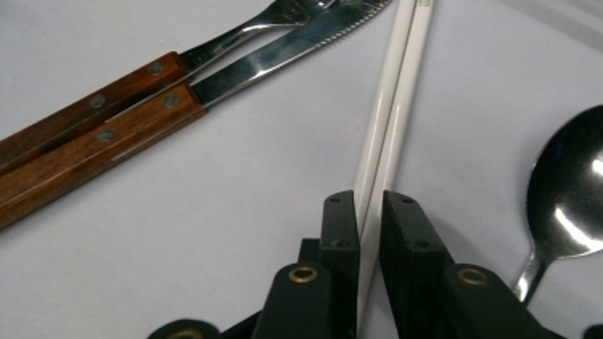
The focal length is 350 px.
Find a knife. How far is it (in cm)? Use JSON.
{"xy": [26, 188], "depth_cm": 12.5}
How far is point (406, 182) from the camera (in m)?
0.123
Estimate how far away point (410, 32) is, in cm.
14.6
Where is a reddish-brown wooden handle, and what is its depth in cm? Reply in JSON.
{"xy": [58, 171], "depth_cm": 12.7}
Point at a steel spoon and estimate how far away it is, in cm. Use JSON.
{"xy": [602, 182], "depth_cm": 10.4}
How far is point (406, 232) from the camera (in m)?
0.077
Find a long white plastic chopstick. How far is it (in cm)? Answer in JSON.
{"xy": [378, 164], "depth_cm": 12.8}
